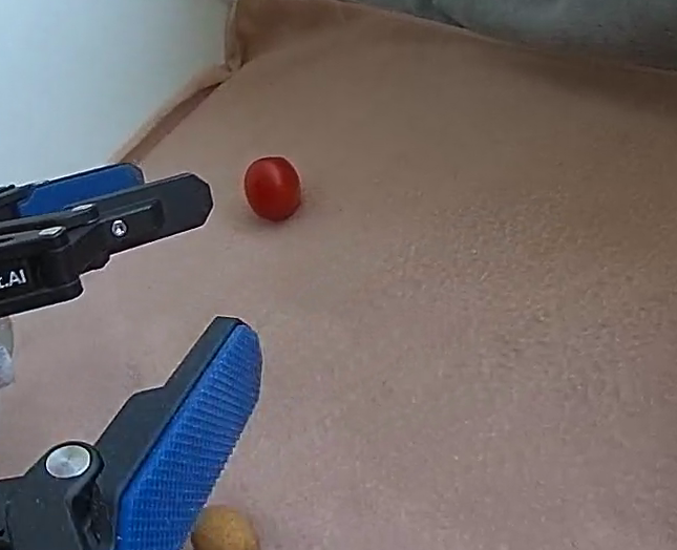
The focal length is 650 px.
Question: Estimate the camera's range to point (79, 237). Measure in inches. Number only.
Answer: 7.0

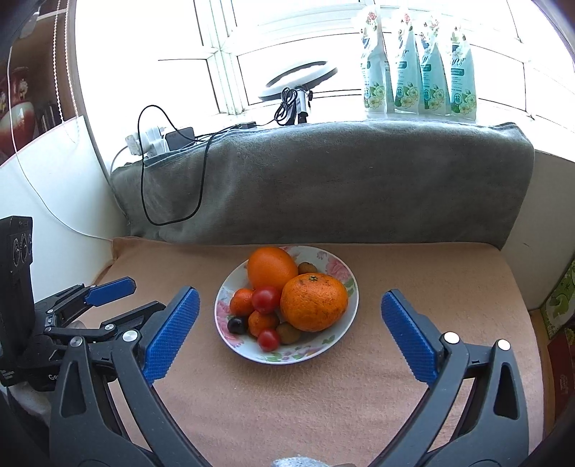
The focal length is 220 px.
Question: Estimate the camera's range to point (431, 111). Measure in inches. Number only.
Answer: 12.6

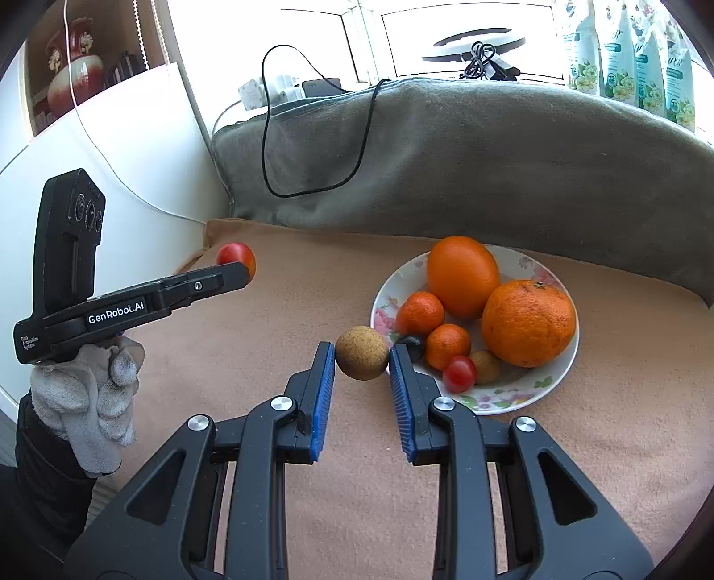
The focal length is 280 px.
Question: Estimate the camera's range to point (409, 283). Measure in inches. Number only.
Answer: 10.2

